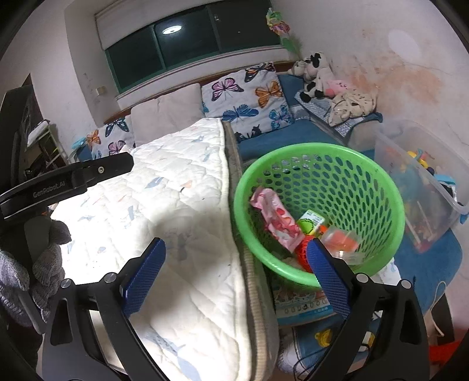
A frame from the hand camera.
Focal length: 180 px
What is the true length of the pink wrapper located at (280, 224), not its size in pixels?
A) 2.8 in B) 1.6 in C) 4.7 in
C

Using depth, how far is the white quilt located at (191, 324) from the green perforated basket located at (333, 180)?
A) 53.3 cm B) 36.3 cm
B

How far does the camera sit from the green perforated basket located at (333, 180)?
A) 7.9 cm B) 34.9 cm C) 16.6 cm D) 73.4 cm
B

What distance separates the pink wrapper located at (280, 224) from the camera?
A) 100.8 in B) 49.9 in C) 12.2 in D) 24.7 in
C

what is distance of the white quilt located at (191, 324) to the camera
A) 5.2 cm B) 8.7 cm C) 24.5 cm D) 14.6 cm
D

